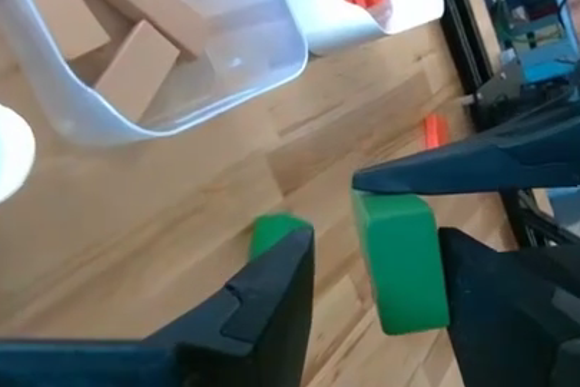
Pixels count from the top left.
forward reach from fingertips to the tan wooden block located at (76,30) - 16.8 cm
lateral correction for the tan wooden block located at (76,30) - left: 15.6 cm
vertical aim offset for the tan wooden block located at (76,30), gripper frame - up: 4.1 cm
